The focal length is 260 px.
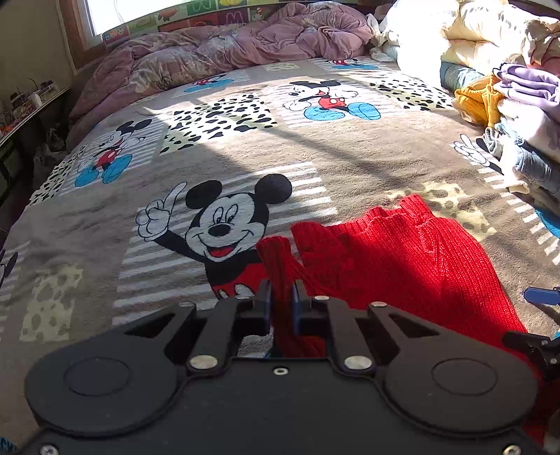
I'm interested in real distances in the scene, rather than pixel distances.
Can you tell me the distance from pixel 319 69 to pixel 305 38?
344 millimetres

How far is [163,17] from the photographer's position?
995 mm

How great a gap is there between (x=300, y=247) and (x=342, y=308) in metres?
0.19

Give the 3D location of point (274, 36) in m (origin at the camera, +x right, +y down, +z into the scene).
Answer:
(-0.035, -0.950, 1.061)

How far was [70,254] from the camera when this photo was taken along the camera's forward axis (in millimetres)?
334

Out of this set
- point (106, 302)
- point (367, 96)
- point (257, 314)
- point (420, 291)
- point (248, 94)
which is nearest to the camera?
point (257, 314)

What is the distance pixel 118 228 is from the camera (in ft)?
1.21

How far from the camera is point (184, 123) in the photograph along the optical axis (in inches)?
25.12

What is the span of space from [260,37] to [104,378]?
141.3 cm

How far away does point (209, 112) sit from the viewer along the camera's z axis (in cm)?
66.5

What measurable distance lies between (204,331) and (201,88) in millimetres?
1020

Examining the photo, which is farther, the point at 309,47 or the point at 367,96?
the point at 309,47

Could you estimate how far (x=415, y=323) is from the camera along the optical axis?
78 millimetres

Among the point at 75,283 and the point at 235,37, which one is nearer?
the point at 75,283

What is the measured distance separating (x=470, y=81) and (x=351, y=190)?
672 millimetres

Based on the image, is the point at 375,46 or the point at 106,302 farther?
the point at 375,46

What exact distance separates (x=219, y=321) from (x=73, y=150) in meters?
1.11

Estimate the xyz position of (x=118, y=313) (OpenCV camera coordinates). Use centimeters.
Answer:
(-19.7, 10.6, 25.8)

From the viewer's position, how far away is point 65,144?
102.3 centimetres

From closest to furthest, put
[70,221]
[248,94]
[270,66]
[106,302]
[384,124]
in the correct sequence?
[106,302] → [70,221] → [384,124] → [248,94] → [270,66]

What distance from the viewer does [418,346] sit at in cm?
6.2

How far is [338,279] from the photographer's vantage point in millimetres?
252

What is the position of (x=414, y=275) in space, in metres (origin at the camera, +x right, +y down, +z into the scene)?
(0.138, 0.051, 0.241)
